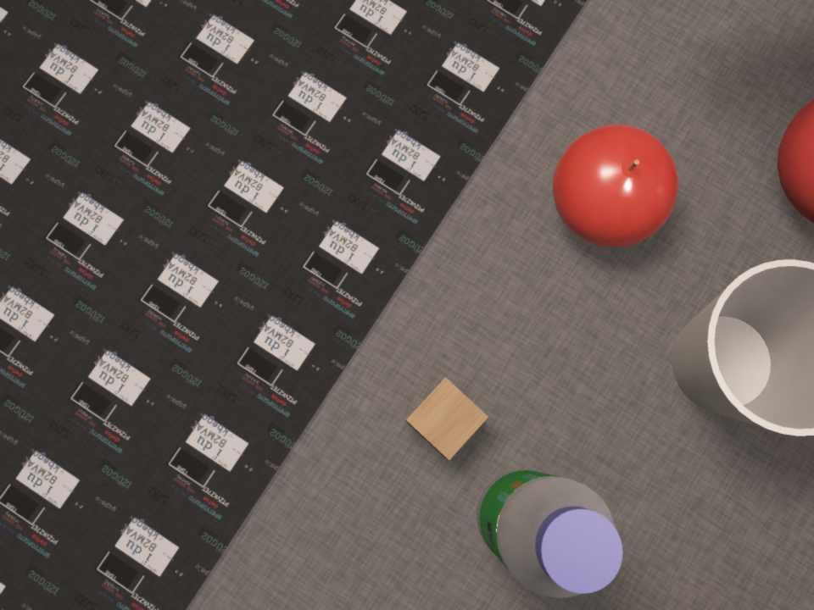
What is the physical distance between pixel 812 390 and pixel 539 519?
17.4 centimetres

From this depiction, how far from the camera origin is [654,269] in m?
0.459

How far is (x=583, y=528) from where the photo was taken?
0.997 feet

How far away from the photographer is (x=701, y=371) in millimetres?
388

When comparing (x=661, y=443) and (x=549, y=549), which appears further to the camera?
(x=661, y=443)

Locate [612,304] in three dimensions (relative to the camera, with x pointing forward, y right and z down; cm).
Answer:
(45.5, 11.3, 0.0)

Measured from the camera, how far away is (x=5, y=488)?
1.134m

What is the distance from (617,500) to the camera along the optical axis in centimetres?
43.8

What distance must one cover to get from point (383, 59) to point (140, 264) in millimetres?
472

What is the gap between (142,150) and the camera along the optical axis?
3.984 ft

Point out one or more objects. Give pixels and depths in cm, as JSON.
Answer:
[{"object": "cube", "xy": [446, 418], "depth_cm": 41.4}]

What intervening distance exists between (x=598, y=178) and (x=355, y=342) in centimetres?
79.6

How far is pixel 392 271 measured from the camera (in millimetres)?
1195

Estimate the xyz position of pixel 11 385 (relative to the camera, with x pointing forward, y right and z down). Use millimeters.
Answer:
(1156, -555, 114)

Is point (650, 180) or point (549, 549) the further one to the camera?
point (650, 180)

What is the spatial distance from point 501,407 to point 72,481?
2.894 ft

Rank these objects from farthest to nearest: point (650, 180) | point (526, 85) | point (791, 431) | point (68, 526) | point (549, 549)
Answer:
point (526, 85) > point (68, 526) > point (650, 180) > point (791, 431) > point (549, 549)

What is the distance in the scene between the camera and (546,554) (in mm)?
302
